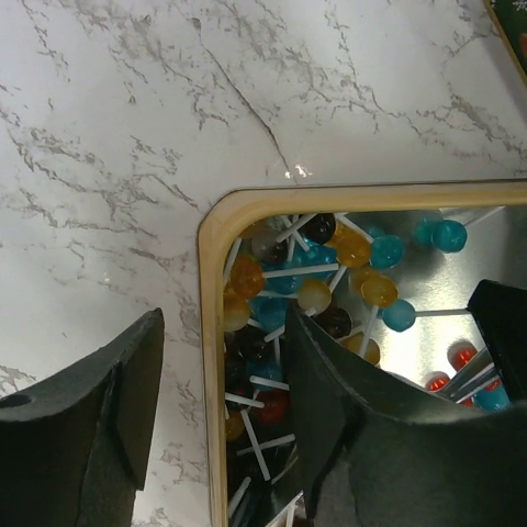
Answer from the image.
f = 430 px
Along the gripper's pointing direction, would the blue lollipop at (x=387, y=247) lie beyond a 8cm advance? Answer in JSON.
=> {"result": false}
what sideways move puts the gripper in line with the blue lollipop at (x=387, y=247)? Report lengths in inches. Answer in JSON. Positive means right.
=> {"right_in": 2.6}
